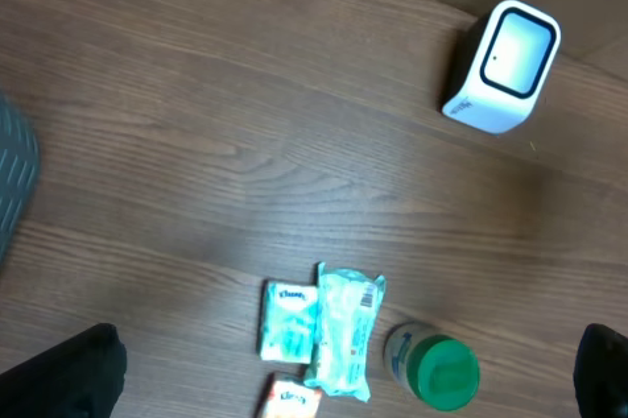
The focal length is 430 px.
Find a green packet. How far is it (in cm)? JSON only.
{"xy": [351, 293], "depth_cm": 44.4}
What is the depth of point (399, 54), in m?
0.510
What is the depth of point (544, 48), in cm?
46.3
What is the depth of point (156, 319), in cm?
41.3
